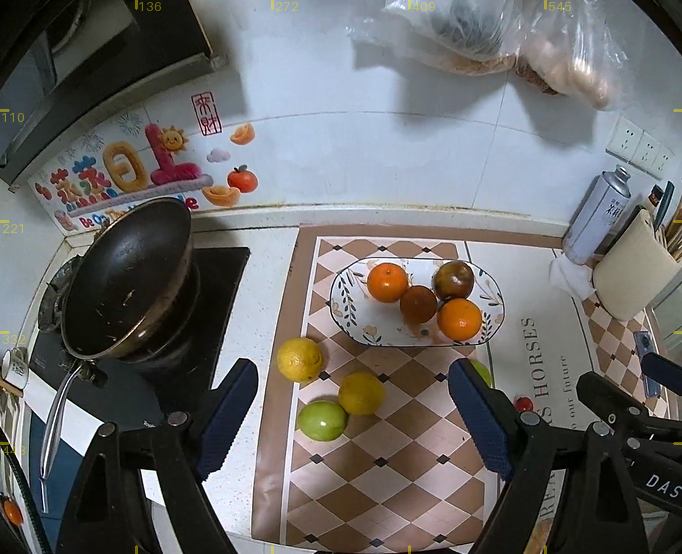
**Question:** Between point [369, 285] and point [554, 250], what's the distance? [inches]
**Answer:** 17.5 inches

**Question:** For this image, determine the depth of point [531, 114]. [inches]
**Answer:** 12.3 inches

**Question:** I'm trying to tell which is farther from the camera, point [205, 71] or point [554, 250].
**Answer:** point [554, 250]

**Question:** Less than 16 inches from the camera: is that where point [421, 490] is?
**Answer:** yes

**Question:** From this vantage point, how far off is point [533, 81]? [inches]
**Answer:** 9.6 inches

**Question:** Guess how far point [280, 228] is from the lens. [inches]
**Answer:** 22.1 inches

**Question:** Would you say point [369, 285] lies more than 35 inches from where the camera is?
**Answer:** no

